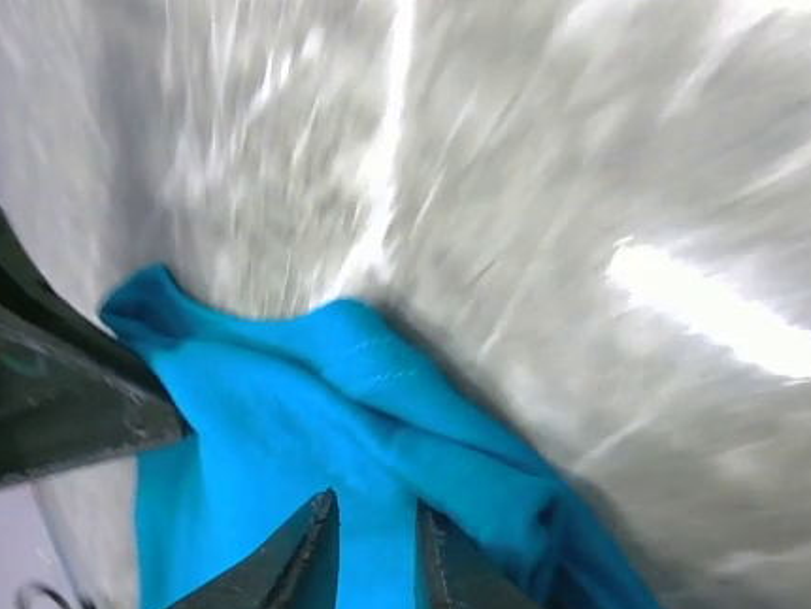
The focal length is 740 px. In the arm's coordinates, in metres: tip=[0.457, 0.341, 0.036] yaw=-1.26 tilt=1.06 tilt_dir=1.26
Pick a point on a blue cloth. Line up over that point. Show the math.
Blue cloth: pixel (300, 406)
Spot straight below the gripper: (401, 501)
Gap right in the image ≈ -0.039 m
Gap up in the image ≈ 0.010 m
Image right, in the arm's axes = (cos(yaw), sin(yaw)) = (cos(-1.26), sin(-1.26)) = (0.306, -0.952)
Image up, in the arm's axes = (-sin(yaw), cos(yaw)) = (0.952, 0.306)
Move = gap right × image right + gap up × image up = -0.039 × (0.306, -0.952) + 0.010 × (0.952, 0.306) = (-0.002, 0.040) m
Goal = tip + move = (0.457, 0.341) + (-0.002, 0.040) = (0.455, 0.381) m
Length of the move = √((-0.002)² + 0.040²) = 0.040 m
Lined up to begin with (within 0.02 m)? 0.040 ≥ 0.02, so no
